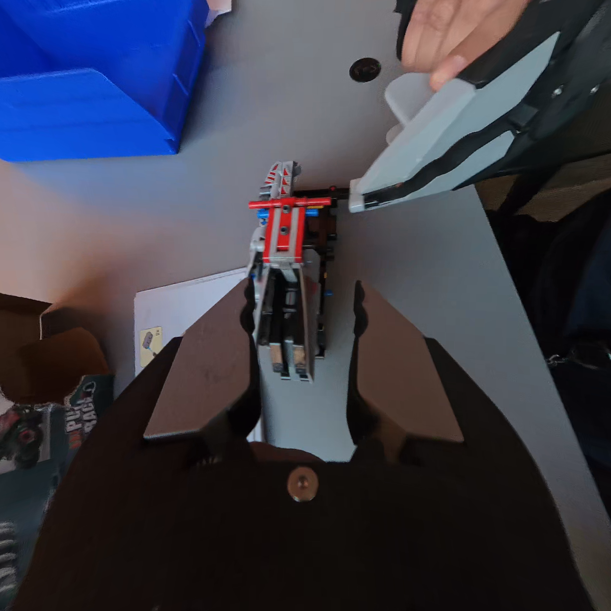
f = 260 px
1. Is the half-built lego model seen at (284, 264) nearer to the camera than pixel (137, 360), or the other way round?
The half-built lego model seen at (284, 264).
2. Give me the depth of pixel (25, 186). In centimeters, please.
About 34.2 cm.
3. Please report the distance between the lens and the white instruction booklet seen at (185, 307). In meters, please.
About 0.263 m.
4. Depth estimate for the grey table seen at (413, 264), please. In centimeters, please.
About 23.5 cm.
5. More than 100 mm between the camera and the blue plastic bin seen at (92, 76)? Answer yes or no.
Yes.
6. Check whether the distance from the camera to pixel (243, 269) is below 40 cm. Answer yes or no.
Yes.
